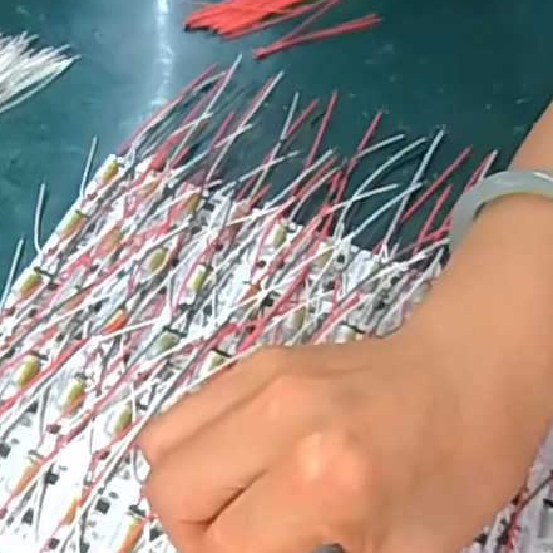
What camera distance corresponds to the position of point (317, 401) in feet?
0.73

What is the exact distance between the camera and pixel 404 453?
0.22m

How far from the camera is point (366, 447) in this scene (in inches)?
8.47

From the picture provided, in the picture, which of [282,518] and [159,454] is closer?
[282,518]

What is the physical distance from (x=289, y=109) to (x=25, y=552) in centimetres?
24.1

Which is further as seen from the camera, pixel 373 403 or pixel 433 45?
pixel 433 45

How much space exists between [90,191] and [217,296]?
0.08 metres

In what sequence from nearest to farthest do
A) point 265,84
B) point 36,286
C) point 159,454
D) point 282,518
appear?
point 282,518, point 159,454, point 36,286, point 265,84

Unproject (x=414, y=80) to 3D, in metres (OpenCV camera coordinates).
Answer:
(0.076, -0.108, 0.408)

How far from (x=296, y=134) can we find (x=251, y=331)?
115mm

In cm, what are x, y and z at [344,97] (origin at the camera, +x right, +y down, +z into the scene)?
(3.7, -9.7, 39.8)

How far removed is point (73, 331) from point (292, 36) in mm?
215

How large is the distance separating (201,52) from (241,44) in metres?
0.02

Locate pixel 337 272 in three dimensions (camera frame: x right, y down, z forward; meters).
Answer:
(0.027, -0.003, 0.342)

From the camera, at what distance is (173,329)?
0.32 meters

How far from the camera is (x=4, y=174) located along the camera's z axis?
1.166 feet

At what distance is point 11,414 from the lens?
295 mm

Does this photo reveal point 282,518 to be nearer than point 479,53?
Yes

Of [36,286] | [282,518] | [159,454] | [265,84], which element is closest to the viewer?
[282,518]

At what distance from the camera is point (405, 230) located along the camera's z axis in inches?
14.13

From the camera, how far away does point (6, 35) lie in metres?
0.40

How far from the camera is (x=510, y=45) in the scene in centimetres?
42.6

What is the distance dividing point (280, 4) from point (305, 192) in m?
0.14
